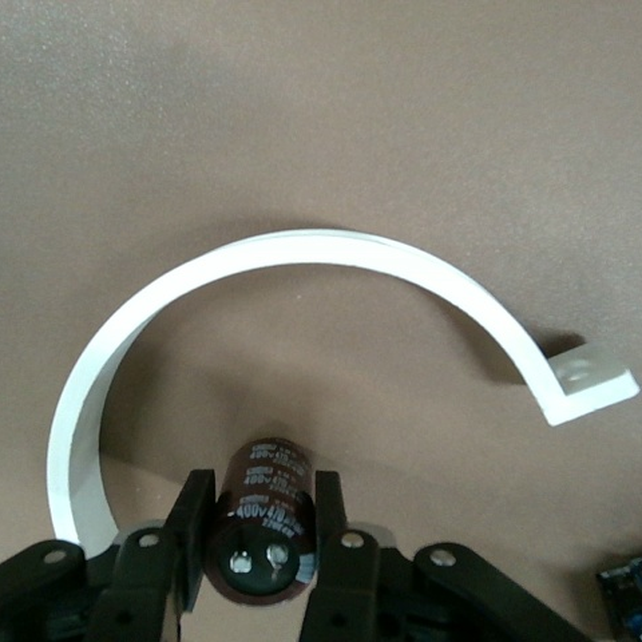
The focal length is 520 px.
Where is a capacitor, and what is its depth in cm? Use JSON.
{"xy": [260, 545], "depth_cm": 13.2}
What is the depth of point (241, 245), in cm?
13.3
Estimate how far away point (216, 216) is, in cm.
15.5
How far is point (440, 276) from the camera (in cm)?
13.2
